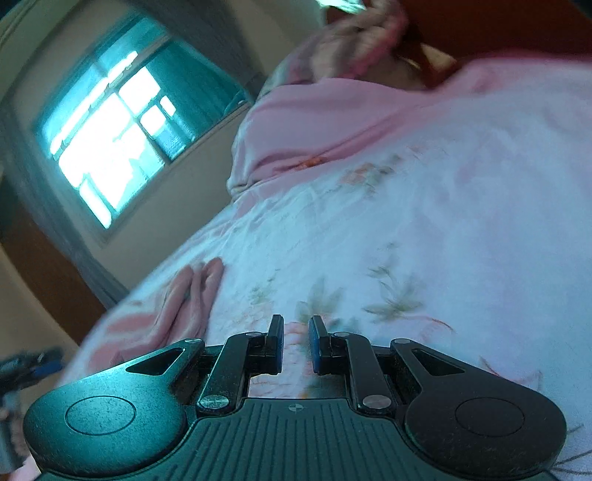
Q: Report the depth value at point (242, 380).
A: 0.068 metres
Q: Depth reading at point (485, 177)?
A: 0.201 metres
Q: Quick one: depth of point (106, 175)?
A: 1.771 metres
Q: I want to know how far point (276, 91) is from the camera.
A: 0.613 metres
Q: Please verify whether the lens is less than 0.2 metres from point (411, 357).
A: Yes
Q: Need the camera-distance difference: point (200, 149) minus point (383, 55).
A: 1.223 metres
